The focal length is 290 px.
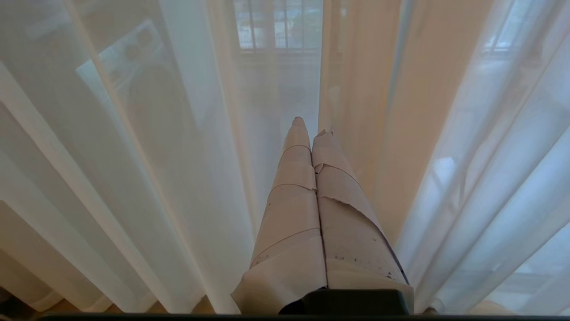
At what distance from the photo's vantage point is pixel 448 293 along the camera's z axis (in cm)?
97.0

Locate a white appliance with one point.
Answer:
(129, 58)

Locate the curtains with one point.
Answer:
(133,179)

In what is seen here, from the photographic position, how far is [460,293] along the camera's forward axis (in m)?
0.953

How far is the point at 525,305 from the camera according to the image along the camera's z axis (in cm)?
92.6
